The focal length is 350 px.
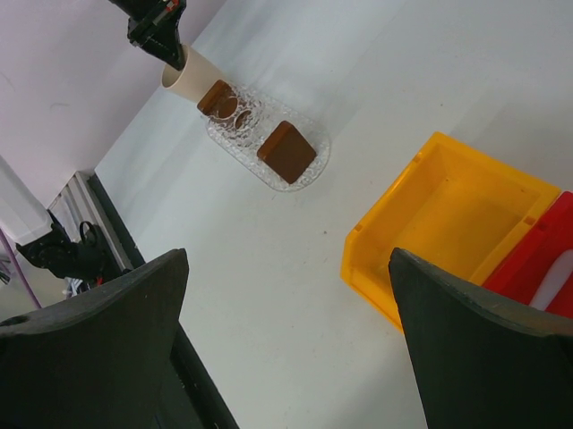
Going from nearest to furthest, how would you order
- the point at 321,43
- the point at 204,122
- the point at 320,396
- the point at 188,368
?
the point at 320,396, the point at 188,368, the point at 321,43, the point at 204,122

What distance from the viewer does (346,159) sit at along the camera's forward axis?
0.479 metres

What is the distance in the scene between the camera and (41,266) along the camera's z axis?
0.558m

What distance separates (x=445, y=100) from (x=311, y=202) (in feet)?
0.703

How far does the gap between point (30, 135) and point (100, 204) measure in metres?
0.208

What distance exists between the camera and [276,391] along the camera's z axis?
0.416 meters

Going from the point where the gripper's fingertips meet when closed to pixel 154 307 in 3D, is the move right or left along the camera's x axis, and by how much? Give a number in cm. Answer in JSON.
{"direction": "left", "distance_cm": 4.3}

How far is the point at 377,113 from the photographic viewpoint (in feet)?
1.574

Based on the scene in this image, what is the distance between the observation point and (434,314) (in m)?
0.104

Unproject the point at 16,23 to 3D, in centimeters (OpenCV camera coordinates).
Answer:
(-49.7, -35.1, 63.0)

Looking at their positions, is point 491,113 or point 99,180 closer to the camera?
point 491,113

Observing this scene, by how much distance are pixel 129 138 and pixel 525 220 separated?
30.03 inches

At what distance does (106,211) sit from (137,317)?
0.723 metres

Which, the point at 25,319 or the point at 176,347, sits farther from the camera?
the point at 176,347

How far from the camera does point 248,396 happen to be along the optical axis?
431 millimetres

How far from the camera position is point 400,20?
51.6cm

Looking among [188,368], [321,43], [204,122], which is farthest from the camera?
[204,122]

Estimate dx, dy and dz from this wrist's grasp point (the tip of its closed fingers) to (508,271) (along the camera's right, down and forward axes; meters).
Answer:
(0.175, 0.027, 0.126)

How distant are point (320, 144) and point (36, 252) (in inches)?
18.51

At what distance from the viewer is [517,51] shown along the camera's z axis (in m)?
0.414

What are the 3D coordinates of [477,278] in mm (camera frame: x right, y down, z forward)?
(153, 51, 285)

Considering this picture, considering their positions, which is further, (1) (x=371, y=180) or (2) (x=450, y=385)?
(1) (x=371, y=180)

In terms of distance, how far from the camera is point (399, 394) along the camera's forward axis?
0.351 metres

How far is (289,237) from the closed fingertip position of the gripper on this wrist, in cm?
33.1

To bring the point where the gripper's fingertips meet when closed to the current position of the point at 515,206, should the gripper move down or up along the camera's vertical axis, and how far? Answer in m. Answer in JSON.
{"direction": "up", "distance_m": 0.027}

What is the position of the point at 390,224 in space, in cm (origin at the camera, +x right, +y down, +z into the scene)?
(10.8, 0.9, 37.6)

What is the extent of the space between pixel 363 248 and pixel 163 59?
1.451 ft
